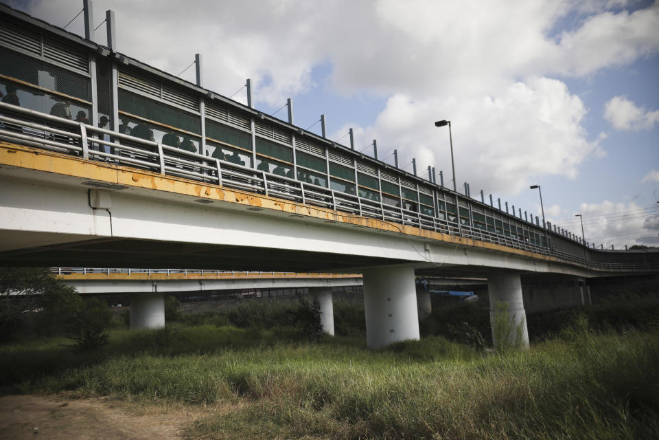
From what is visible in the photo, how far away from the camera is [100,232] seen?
8.32 m

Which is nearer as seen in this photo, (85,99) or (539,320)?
(85,99)

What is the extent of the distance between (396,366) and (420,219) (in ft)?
23.0

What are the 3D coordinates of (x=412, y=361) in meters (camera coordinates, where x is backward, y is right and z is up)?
(-15.97, 3.14, -5.33)

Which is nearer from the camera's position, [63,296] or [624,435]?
[624,435]

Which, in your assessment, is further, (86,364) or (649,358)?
(86,364)

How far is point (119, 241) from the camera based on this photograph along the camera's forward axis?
11.1 m

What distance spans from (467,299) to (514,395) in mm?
57618

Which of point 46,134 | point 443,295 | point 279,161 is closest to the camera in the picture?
point 46,134

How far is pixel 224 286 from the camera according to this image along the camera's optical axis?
34.9 meters

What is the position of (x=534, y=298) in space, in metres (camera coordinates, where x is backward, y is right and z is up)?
(-50.06, 24.16, -9.19)

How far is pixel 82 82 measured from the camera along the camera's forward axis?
1012 cm

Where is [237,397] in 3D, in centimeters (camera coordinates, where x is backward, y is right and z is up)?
(-927, -202, -386)

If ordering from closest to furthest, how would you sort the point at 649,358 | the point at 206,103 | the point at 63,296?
the point at 649,358 < the point at 206,103 < the point at 63,296

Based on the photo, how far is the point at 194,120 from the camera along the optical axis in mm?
12812

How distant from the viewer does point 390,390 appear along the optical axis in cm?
779

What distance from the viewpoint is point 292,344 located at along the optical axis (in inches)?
757

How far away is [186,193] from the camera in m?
9.33

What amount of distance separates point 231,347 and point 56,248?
8810 mm

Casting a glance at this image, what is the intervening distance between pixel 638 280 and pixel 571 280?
59.1 ft

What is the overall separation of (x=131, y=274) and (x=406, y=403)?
2709 centimetres

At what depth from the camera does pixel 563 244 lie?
57.2m

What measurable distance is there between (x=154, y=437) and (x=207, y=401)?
2.01 m
